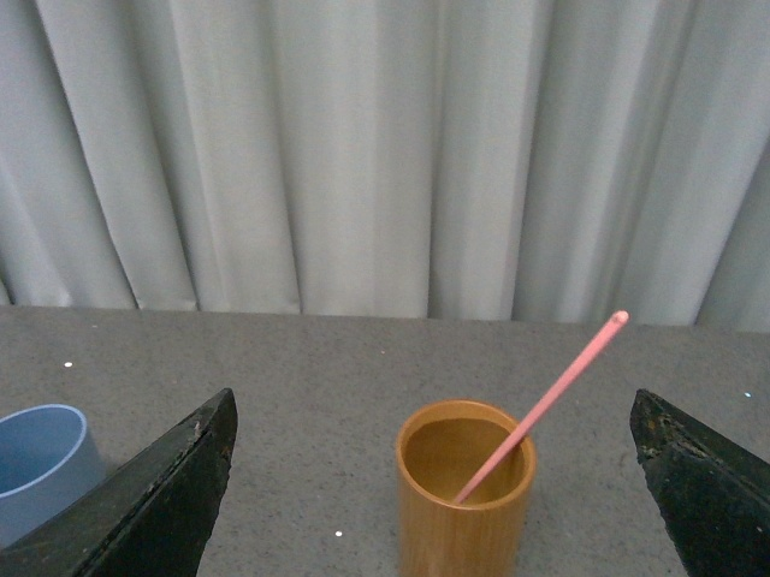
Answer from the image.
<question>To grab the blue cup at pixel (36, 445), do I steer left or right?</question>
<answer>left</answer>
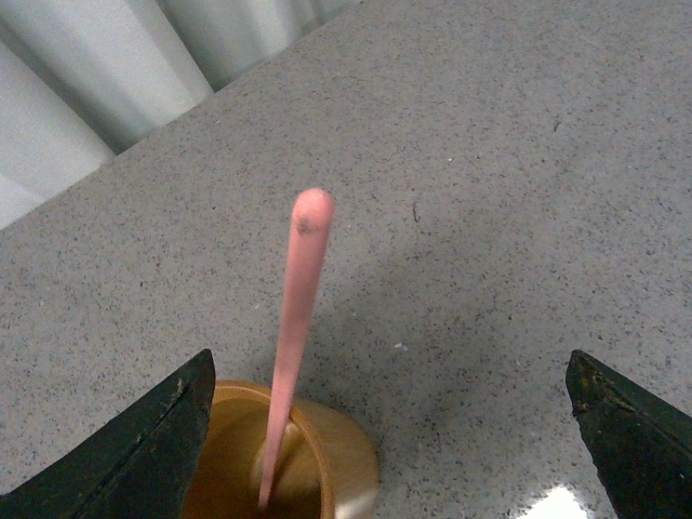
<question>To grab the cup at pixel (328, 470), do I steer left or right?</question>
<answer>left</answer>
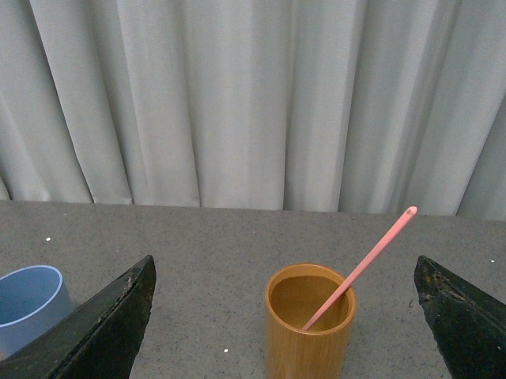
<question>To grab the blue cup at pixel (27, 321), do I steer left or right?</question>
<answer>left</answer>
